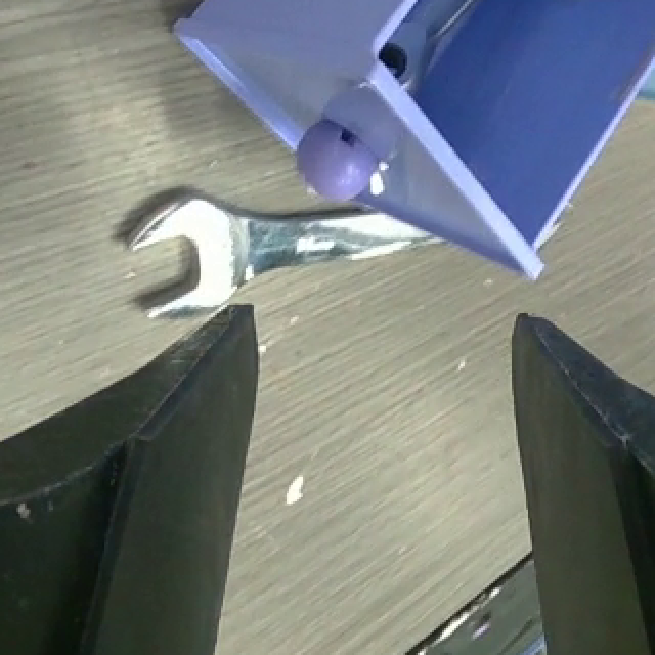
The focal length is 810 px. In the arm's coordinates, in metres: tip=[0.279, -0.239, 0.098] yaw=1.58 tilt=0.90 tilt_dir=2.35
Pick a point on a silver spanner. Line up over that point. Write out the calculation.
Silver spanner: at (236, 242)
Where the gripper would land: (173, 228)
Offset right in the picture ~ 0.017 m
Offset up in the picture ~ -0.007 m
Picture right, in the arm's axes = (cos(yaw), sin(yaw)) = (cos(1.58), sin(1.58)) = (-0.009, 1.000)
Picture up, in the arm's axes = (-sin(yaw), cos(yaw)) = (-1.000, -0.009)
Move = offset right * picture right + offset up * picture up = 0.017 * (-0.009, 1.000) + (-0.007) * (-1.000, -0.009) = (0.007, 0.017) m
Goal = tip + move = (0.279, -0.239) + (0.007, 0.017) = (0.286, -0.222) m
Length of the move = sqrt(0.007**2 + 0.017**2) = 0.018 m
Lined up to begin with (within 0.02 m)? 0.018 < 0.02, so yes
